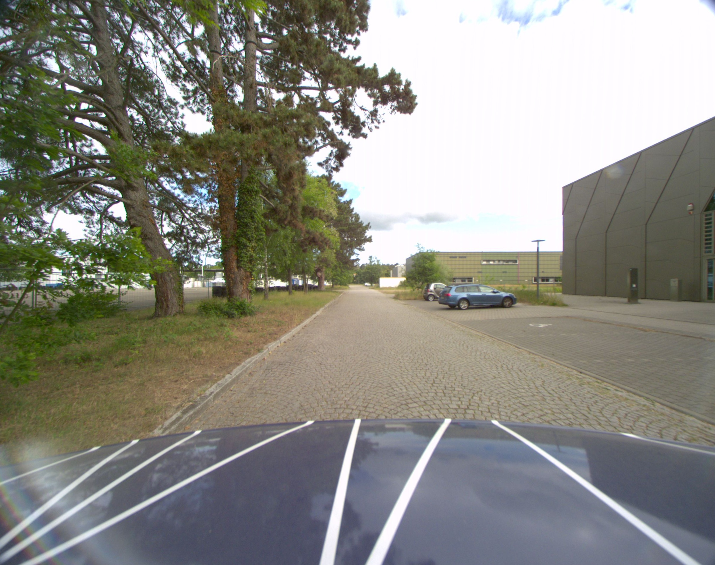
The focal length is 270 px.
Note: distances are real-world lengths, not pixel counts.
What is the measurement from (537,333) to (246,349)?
9.31 m

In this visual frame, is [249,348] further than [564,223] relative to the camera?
No

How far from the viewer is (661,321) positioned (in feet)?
34.1

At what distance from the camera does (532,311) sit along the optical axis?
14.4 meters

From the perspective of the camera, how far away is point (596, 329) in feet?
30.7

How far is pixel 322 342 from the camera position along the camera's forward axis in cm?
760

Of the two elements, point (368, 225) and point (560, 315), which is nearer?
point (560, 315)

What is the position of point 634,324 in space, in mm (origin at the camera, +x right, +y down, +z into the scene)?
(10449, 1573, 9950)

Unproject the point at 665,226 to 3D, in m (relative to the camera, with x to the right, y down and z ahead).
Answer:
(19.00, -3.46, 16.35)

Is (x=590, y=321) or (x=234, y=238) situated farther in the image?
(x=590, y=321)

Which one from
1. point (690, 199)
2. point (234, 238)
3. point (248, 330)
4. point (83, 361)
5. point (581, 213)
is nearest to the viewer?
point (83, 361)

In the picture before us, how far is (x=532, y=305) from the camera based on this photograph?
17.2m

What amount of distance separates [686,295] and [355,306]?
1935 centimetres

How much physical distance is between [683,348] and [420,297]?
18.7 metres

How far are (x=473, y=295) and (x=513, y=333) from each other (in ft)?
21.4

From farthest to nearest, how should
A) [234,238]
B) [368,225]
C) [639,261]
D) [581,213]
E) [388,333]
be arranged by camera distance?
[368,225]
[581,213]
[639,261]
[234,238]
[388,333]

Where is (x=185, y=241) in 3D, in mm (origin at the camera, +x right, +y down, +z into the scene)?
(-8928, -2104, 13900)

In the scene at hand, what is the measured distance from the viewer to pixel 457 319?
1270 cm

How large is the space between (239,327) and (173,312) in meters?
2.65

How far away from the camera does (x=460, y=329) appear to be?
10.3 meters

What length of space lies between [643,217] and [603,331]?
48.9 feet

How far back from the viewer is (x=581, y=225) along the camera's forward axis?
22.7 meters

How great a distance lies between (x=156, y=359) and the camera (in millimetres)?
4918
